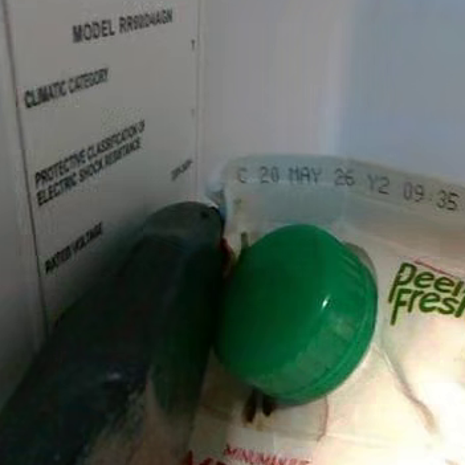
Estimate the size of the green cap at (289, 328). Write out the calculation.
Physical size ≈ 2.5 cm
Edges: (259, 390), (335, 238)
Size in pixels = √((335 - 259)² + (390 - 238)²) = 170 px
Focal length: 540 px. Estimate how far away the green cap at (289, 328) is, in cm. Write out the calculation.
Distance from the camera = focal length × physical size / size in pixels = 540 × 2.5 / 170 = 7.9 cm
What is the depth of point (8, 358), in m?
0.078
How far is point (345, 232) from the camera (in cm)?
9.1
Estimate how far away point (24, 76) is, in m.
0.069
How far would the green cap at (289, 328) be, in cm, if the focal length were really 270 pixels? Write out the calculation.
Distance from the camera = focal length × physical size / size in pixels = 270 × 2.5 / 170 = 4.0 cm
